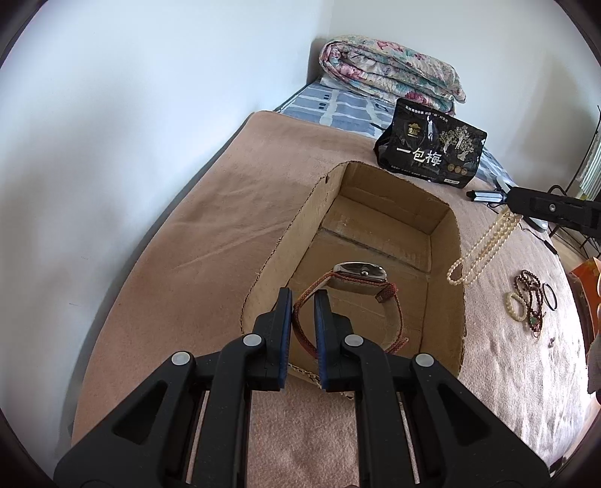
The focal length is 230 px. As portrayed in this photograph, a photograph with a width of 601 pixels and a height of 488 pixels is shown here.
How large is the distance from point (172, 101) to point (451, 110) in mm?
1206

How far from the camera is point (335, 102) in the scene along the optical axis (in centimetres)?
75.9

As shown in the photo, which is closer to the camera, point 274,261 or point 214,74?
point 274,261

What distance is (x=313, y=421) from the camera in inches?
5.88

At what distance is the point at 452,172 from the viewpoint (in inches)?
16.08

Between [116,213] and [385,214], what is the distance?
35.0 centimetres

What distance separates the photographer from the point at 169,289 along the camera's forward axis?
0.673ft

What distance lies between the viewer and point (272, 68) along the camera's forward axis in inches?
19.54

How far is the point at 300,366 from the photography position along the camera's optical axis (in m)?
0.177

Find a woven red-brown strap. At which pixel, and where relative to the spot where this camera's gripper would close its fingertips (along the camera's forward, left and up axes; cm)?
[359, 279], offset (-1.3, -3.1, 1.2)

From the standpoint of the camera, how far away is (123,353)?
0.151 m

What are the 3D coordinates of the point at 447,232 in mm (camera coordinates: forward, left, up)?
(256, -188, 6)

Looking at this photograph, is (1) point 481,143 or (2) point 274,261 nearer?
(2) point 274,261

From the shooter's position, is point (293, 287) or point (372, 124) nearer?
point (293, 287)

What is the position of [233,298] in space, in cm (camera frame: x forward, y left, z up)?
(21.3, 6.5, -6.0)

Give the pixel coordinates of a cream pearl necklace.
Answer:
(485,244)

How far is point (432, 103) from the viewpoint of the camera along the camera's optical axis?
0.869 metres

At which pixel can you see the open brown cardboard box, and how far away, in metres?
[447,300], 0.196 metres

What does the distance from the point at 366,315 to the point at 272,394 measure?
118mm

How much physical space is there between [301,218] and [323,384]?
16.7cm
